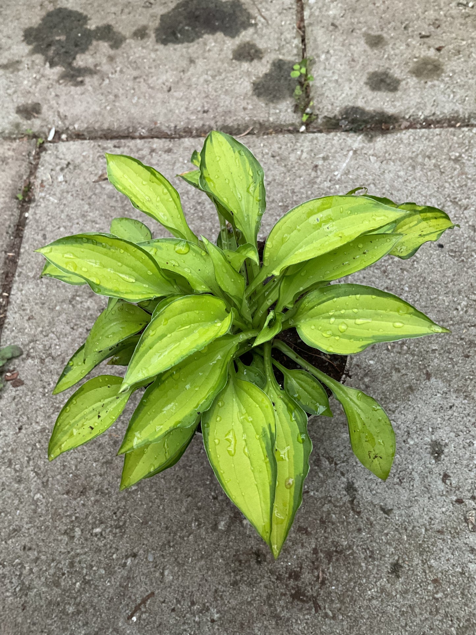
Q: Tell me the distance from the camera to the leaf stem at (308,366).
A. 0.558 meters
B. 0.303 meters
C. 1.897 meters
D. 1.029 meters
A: A. 0.558 meters
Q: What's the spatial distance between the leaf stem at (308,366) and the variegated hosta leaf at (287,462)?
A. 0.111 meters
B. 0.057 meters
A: A. 0.111 meters
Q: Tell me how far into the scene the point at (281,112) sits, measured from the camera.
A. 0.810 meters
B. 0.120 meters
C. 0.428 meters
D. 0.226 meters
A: A. 0.810 meters
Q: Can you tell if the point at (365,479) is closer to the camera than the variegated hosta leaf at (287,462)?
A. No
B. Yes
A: A. No
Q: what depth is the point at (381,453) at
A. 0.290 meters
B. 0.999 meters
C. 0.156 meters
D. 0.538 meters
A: D. 0.538 meters
